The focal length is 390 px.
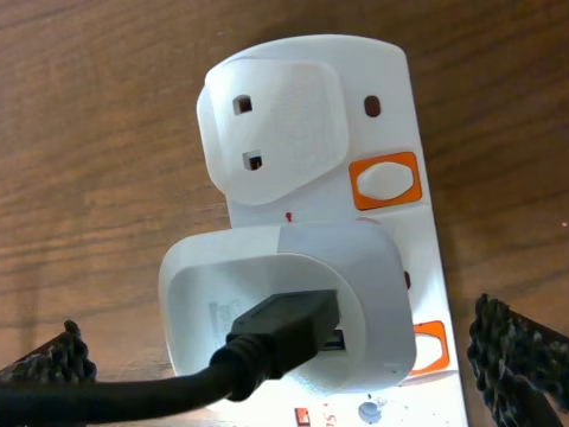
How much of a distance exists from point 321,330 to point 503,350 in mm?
45

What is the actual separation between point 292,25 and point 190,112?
0.053m

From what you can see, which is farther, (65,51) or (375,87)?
(65,51)

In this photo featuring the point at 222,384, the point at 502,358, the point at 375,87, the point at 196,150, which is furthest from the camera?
the point at 196,150

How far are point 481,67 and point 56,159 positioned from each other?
0.595ft

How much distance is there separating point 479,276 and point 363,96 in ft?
0.251

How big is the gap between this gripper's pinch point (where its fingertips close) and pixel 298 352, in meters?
0.031

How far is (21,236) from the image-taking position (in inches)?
7.22

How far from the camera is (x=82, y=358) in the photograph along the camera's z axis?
93 mm

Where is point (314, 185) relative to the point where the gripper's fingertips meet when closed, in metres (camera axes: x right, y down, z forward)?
(0.014, -0.043, 0.026)

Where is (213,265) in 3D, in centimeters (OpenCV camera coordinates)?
(-1.8, 1.3, 9.7)

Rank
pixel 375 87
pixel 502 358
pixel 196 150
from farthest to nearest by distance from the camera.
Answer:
1. pixel 196 150
2. pixel 375 87
3. pixel 502 358

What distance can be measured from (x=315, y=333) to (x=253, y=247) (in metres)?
0.031

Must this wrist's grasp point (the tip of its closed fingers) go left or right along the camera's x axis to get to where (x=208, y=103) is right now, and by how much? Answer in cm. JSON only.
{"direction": "left", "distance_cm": 2.1}

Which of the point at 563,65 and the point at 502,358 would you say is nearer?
the point at 502,358

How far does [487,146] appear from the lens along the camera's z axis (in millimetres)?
135

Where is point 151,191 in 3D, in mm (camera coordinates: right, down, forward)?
(-58, -10, 165)

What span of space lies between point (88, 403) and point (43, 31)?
188mm

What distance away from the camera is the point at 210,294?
3.83 inches

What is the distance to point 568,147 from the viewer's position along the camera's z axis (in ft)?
0.428

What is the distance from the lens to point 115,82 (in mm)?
165

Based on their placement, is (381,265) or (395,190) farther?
(395,190)

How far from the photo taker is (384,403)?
0.405ft

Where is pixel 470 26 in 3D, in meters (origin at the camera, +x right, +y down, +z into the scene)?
(0.064, -0.064, 0.134)

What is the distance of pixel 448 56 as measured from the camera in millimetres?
136

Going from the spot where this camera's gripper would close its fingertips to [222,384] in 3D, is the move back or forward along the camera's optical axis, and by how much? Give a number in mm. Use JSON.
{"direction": "back", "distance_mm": 40}

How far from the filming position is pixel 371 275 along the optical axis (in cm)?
9.1
